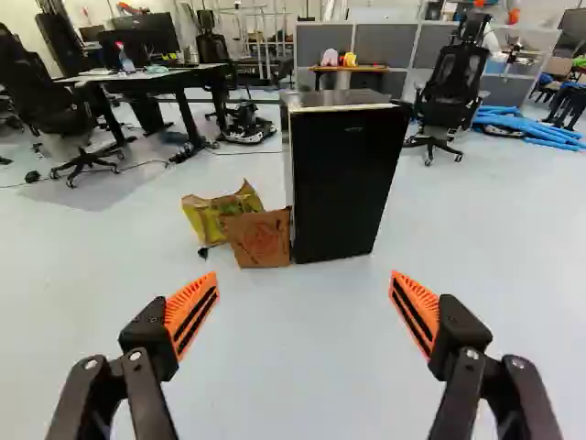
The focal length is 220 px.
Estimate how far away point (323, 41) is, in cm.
283.3
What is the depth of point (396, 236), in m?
1.420
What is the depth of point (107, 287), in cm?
113.8
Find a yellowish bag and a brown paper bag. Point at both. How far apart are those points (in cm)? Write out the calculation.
Yellowish bag: at (204, 213), depth ≈ 131.2 cm
Brown paper bag: at (257, 234), depth ≈ 115.0 cm
Offset across the image ≈ 37.3 cm
Depth offset = 131.2 - 115.0 = 16.2 cm
Straight-line distance = sqrt(offset across the image^2 + depth offset^2) = sqrt(37.3^2 + 16.2^2) = 40.7 cm
